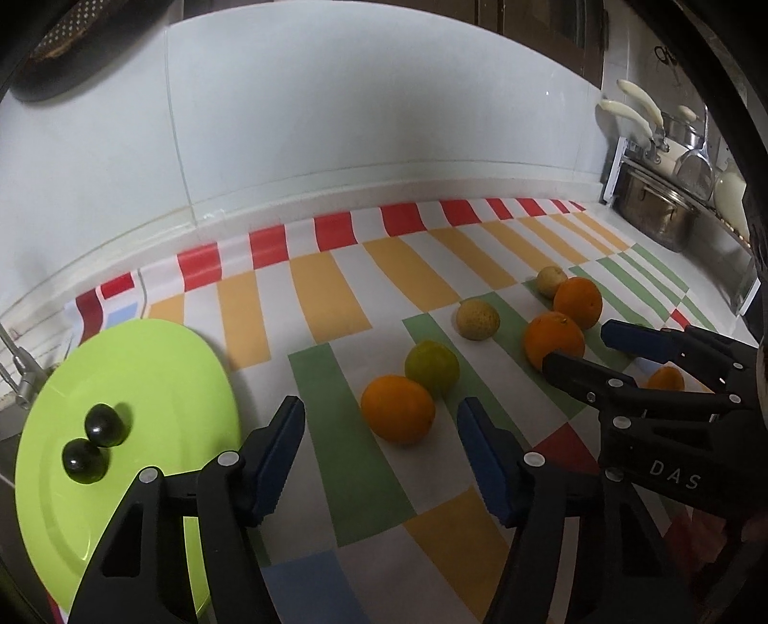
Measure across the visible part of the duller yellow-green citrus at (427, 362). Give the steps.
True size ≈ 2.9 cm
Endpoints: (411, 349), (455, 384)
Size in the image = √((455 − 411)² + (384 − 349)²) = 56 px
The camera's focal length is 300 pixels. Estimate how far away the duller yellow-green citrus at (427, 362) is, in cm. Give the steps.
Depth = focal length × true size ÷ size in the image = 300 × 2.9 ÷ 56 = 15.5 cm
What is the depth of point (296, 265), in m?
0.24
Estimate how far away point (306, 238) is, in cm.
26.4
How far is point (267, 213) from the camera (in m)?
0.25
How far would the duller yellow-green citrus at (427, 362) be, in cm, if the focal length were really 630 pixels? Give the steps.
Depth = focal length × true size ÷ size in the image = 630 × 2.9 ÷ 56 = 32.6 cm
